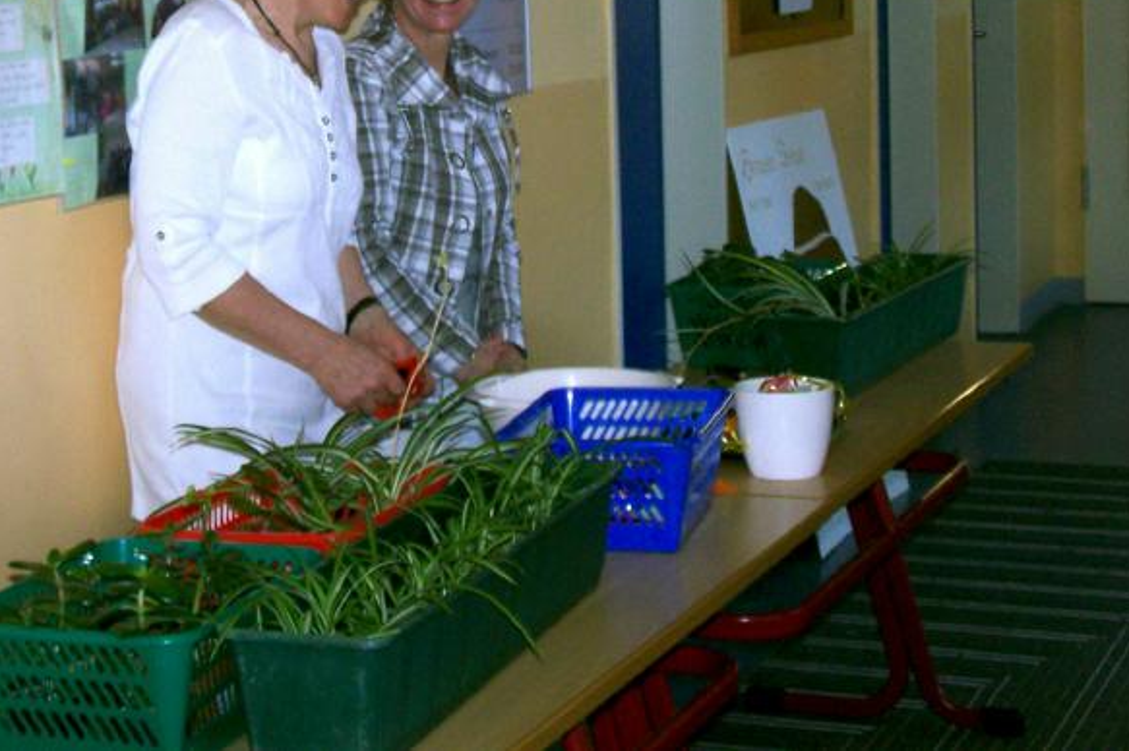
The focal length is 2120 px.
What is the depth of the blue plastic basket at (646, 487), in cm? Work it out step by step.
Endpoints: (497, 432), (724, 432)
Physical span: about 29.8 cm
Apparent span = 724 - 497 = 227 px
Depth = focal length * physical span / apparent span = 2120 * 29.8 / 227 = 278.3 cm
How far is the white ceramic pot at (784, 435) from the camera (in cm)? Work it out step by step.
Endpoints: (784, 375), (784, 483)
Physical span: about 15.5 cm
Apparent span = 483 - 375 = 108 px
Depth = focal length * physical span / apparent span = 2120 * 15.5 / 108 = 304.3 cm
